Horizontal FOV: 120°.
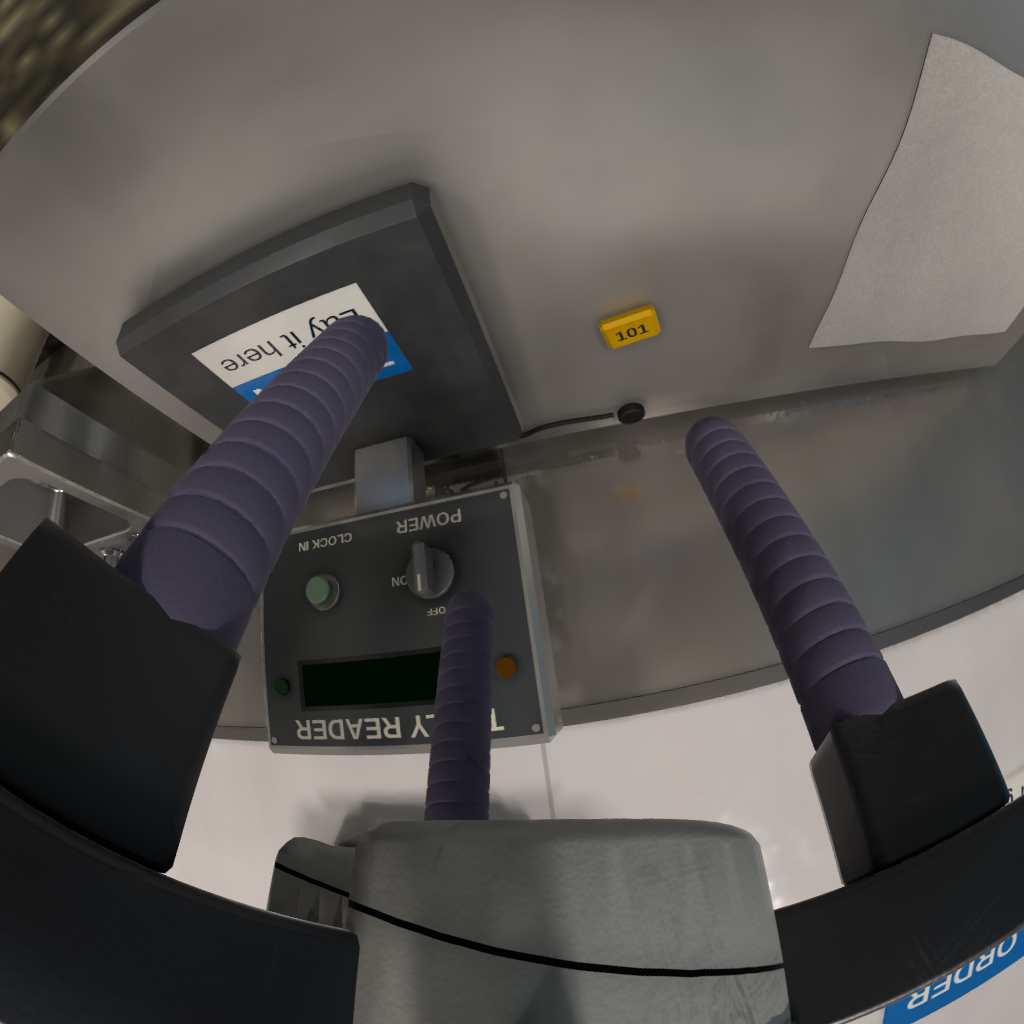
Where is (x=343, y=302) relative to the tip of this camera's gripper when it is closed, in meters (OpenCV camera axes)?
(-0.109, -0.122, 0.142)

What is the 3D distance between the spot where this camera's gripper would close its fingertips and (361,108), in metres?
0.23

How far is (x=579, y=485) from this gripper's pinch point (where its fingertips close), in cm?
44.7

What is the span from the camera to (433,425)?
44.5cm

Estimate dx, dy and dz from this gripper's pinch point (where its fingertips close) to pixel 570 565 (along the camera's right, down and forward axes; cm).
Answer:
(6.5, 7.3, 41.1)

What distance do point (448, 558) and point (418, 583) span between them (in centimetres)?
3.6

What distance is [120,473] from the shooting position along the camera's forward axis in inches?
20.50

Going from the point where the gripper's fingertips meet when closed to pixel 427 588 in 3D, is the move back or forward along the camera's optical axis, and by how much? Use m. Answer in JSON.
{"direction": "forward", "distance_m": 0.208}

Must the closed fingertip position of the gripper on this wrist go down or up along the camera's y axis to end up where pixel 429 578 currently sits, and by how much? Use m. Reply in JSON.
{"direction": "down", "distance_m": 0.062}

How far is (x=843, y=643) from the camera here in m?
0.06

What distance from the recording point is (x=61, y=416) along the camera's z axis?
16.66 inches

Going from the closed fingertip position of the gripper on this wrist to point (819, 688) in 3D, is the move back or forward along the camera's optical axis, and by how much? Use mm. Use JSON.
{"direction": "back", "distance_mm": 78}

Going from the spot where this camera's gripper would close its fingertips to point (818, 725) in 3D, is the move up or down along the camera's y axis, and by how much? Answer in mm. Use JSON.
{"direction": "down", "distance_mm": 45}

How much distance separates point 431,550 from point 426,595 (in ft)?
0.12

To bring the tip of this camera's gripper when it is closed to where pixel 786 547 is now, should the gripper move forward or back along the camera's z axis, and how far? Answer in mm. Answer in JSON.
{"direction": "back", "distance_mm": 58}

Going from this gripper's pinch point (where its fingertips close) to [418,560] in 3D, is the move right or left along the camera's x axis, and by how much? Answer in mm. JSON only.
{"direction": "left", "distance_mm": 70}

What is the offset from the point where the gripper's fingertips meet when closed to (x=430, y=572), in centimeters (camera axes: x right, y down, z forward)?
(-6.2, 5.8, 22.1)

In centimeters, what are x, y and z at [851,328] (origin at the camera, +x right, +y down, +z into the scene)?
(36.3, -19.6, 41.1)

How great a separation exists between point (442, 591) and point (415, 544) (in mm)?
41

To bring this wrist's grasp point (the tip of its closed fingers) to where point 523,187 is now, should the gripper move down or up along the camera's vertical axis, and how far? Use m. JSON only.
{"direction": "up", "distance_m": 0.190}
